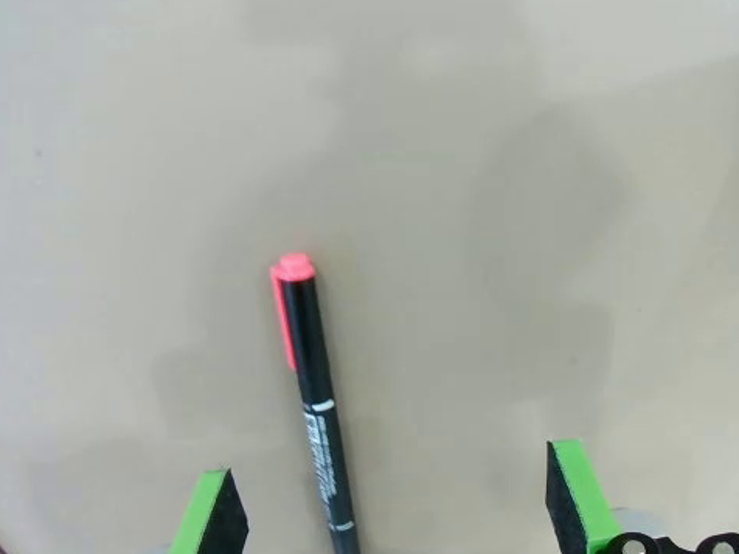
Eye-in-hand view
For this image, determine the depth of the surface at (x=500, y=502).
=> The surface at (x=500, y=502) sits about 0.201 m away.
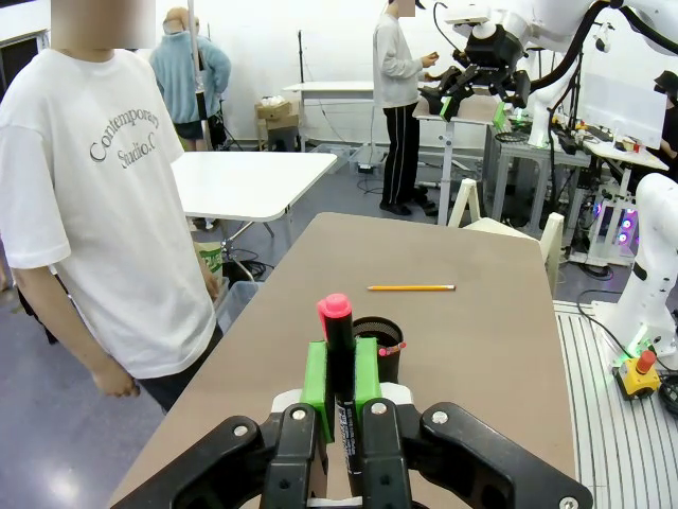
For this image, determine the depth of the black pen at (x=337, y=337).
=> The black pen at (x=337, y=337) sits about 0.137 m away.
